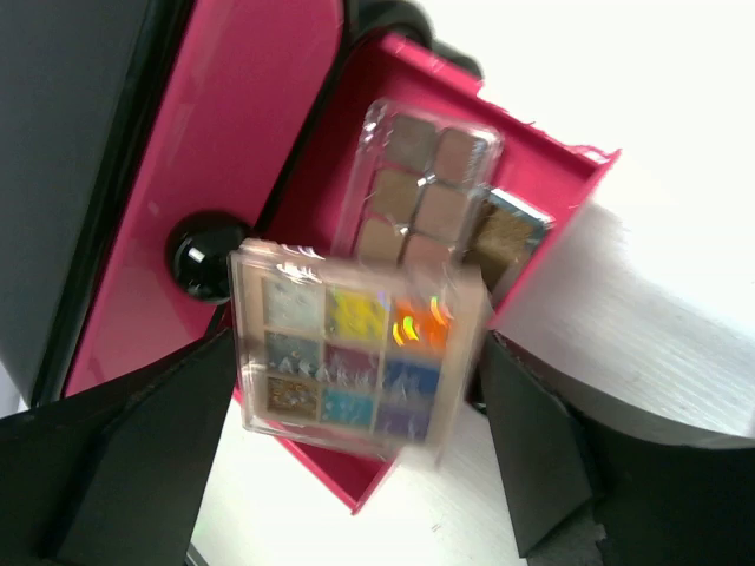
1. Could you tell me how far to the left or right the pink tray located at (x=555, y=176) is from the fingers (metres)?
right 0.068 metres
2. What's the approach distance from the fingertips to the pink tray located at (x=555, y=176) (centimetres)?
5.1 centimetres
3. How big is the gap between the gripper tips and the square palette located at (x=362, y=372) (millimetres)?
12 millimetres
